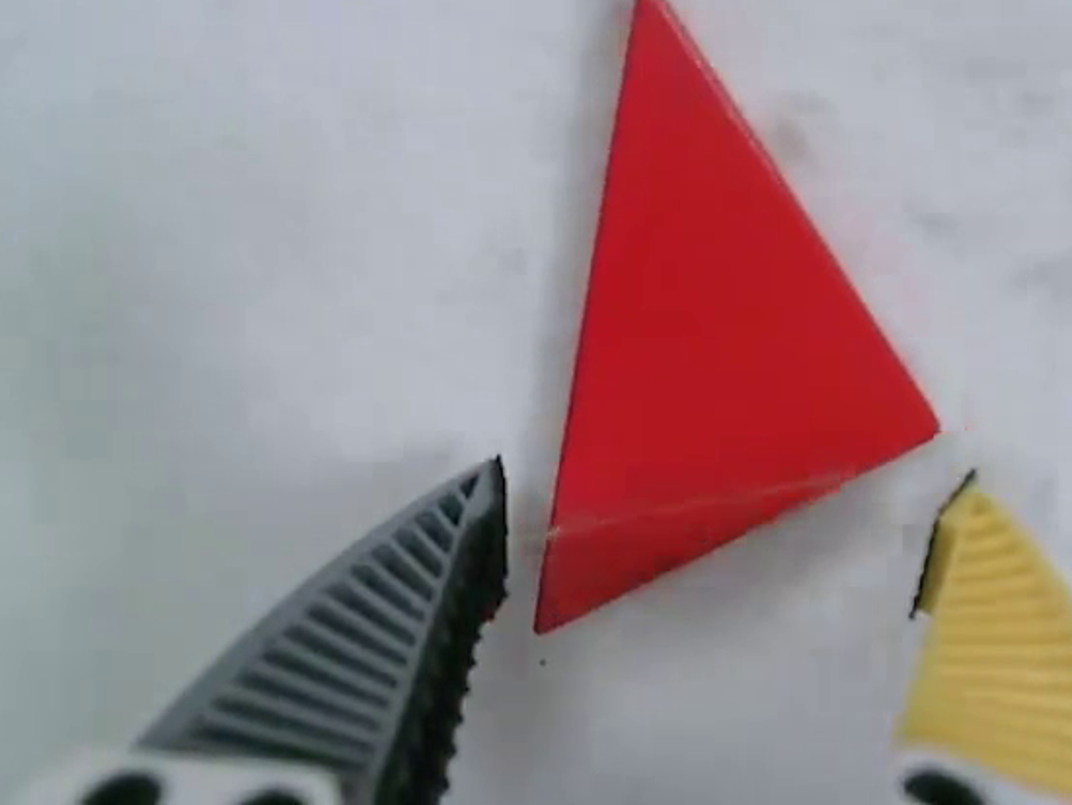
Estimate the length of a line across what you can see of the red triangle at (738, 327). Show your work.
Actual size: about 4.2 cm
Endpoints: (586, 303), (897, 353)
Size in pixels = sqrt((897 - 586)^2 + (353 - 303)^2) = 315 px
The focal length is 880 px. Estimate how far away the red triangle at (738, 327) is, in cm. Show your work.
Distance = focal length * actual size / size in pixels = 880 * 4.2 / 315 = 11.7 cm
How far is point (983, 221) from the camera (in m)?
0.116
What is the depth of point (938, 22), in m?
0.108
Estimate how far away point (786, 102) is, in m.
0.113
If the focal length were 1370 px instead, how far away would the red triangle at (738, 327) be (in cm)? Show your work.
Distance = focal length * actual size / size in pixels = 1370 * 4.2 / 315 = 18.3 cm
